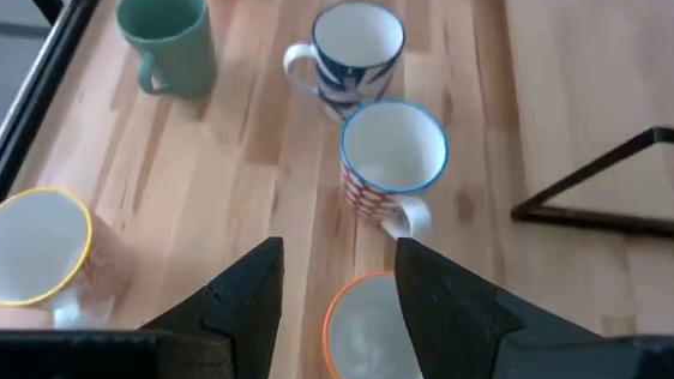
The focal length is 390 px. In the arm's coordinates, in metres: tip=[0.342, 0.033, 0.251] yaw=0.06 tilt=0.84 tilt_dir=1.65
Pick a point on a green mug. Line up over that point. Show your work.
Green mug: at (161, 12)
Spot straight below the gripper: (327, 350)
Error right in the image ≈ -0.177 m
Error up in the image ≈ 0.329 m
Image right, in the arm's axes = (cos(yaw), sin(yaw)) = (cos(0.06), sin(0.06)) = (0.998, 0.060)
Image up, in the arm's axes = (-sin(yaw), cos(yaw)) = (-0.060, 0.998)
Move = error right × image right + error up × image up = -0.177 × (0.998, 0.060) + 0.329 × (-0.060, 0.998) = (-0.196, 0.318) m
Goal = tip + move = (0.342, 0.033) + (-0.196, 0.318) = (0.146, 0.351) m
Length of the move = √((-0.196)² + 0.318²) = 0.374 m
Already lined up (within 0.02 m)? 0.374 ≥ 0.02, so no
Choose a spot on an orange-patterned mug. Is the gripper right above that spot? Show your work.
Orange-patterned mug: at (44, 257)
Spot straight below the gripper: (327, 350)
Error right in the image ≈ -0.201 m
Error up in the image ≈ 0.049 m
Image right, in the arm's axes = (cos(yaw), sin(yaw)) = (cos(0.06), sin(0.06)) = (0.998, 0.060)
Image up, in the arm's axes = (-sin(yaw), cos(yaw)) = (-0.060, 0.998)
Move = error right × image right + error up × image up = -0.201 × (0.998, 0.060) + 0.049 × (-0.060, 0.998) = (-0.204, 0.037) m
Goal = tip + move = (0.342, 0.033) + (-0.204, 0.037) = (0.138, 0.070) m
Length of the move = √((-0.204)² + 0.037²) = 0.207 m
Lined up (within 0.02 m)? 0.207 ≥ 0.02, so no
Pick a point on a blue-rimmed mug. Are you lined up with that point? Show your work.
Blue-rimmed mug: at (353, 50)
Spot straight below the gripper: (327, 350)
Error right in the image ≈ 0.025 m
Error up in the image ≈ 0.241 m
Image right, in the arm's axes = (cos(yaw), sin(yaw)) = (cos(0.06), sin(0.06)) = (0.998, 0.060)
Image up, in the arm's axes = (-sin(yaw), cos(yaw)) = (-0.060, 0.998)
Move = error right × image right + error up × image up = 0.025 × (0.998, 0.060) + 0.241 × (-0.060, 0.998) = (0.010, 0.242) m
Goal = tip + move = (0.342, 0.033) + (0.010, 0.242) = (0.352, 0.275) m
Length of the move = √(0.010² + 0.242²) = 0.242 m
Lined up (within 0.02 m)? 0.242 ≥ 0.02, so no
